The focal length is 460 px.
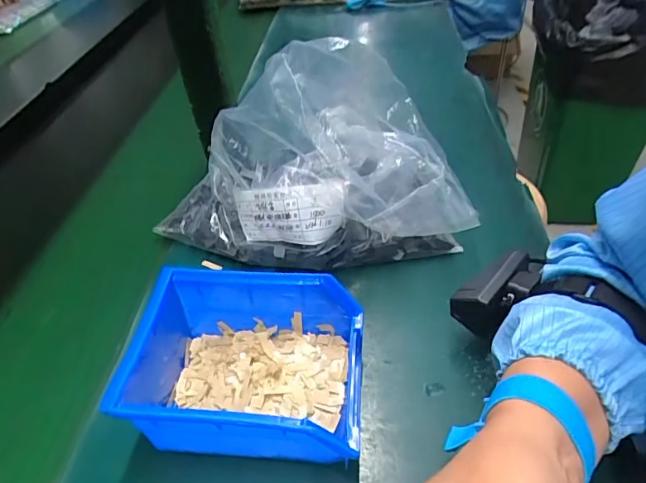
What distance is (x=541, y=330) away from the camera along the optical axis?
258 mm

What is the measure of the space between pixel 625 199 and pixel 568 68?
0.931m

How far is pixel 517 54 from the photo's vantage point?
6.103ft

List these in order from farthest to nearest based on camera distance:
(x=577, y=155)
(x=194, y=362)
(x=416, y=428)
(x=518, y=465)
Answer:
(x=577, y=155), (x=194, y=362), (x=416, y=428), (x=518, y=465)

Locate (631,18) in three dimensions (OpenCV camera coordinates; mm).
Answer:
(858, -621, 1285)

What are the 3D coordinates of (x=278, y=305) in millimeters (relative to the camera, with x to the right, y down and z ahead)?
(-31, 45, 327)

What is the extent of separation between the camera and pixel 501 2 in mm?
1399

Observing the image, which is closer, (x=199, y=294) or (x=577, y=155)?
(x=199, y=294)

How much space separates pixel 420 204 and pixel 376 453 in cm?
18.8

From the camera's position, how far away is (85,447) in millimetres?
304

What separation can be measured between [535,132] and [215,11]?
45.36 inches

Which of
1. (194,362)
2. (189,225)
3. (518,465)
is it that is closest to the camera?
(518,465)

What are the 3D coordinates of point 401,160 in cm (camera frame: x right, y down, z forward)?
(6.2, -6.4, 36.7)

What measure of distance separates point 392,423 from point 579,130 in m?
1.095

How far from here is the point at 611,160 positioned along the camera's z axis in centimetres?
122.8

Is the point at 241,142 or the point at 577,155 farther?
the point at 577,155

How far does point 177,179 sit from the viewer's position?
579mm

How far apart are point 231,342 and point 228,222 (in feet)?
0.414

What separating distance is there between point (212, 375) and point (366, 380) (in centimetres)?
11.0

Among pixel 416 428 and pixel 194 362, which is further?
pixel 194 362

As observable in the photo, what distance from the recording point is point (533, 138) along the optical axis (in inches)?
55.24

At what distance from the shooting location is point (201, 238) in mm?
433

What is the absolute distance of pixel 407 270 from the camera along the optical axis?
41.4 centimetres
